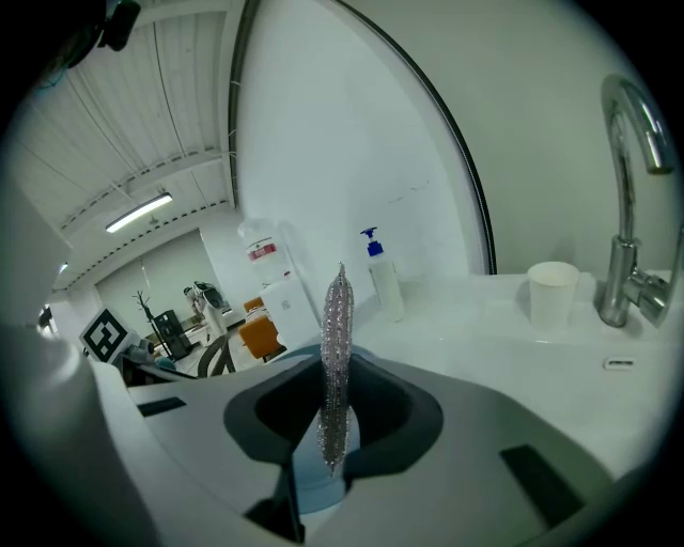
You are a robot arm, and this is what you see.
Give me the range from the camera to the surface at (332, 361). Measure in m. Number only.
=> 0.091
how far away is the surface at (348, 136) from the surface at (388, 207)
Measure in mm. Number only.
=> 226
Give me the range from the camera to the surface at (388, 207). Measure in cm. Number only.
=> 36.3
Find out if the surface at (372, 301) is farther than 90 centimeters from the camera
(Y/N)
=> N
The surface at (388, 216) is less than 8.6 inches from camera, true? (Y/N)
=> N
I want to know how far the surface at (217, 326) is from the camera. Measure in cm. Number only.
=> 296.4
